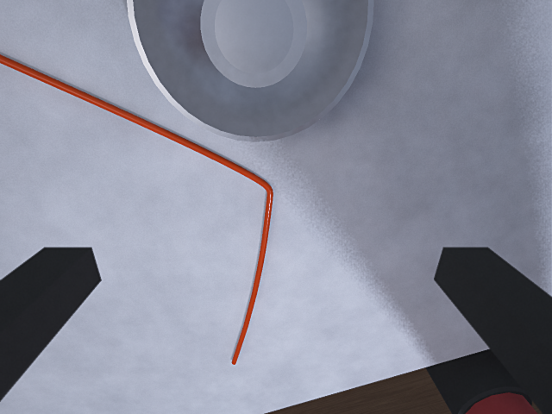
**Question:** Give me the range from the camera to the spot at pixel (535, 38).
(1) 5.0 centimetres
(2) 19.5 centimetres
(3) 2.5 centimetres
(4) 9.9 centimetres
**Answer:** (2) 19.5 centimetres

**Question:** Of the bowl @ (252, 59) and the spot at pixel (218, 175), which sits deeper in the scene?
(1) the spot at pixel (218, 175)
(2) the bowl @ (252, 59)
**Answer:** (1) the spot at pixel (218, 175)

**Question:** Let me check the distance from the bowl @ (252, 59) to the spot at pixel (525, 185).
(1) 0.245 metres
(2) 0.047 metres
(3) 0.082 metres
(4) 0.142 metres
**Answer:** (1) 0.245 metres

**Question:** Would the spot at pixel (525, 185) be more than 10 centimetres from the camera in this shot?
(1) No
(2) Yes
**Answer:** (2) Yes

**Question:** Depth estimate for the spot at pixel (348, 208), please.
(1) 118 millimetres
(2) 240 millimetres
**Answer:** (2) 240 millimetres

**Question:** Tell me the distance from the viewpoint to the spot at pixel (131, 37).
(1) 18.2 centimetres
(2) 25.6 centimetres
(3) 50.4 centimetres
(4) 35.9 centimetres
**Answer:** (1) 18.2 centimetres

